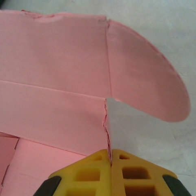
greater camera distance (point (41, 171), point (104, 163)): Point (41, 171)
greater camera distance (point (157, 12), point (116, 124)): Point (157, 12)
greater camera distance (point (64, 159), point (127, 163)): Point (64, 159)
real distance point (41, 171) to point (89, 158): 16 centimetres
d(point (104, 163), point (64, 159)): 15 centimetres
point (89, 158) distance to camera: 8 centimetres
true distance point (157, 12) to point (116, 124): 21 centimetres
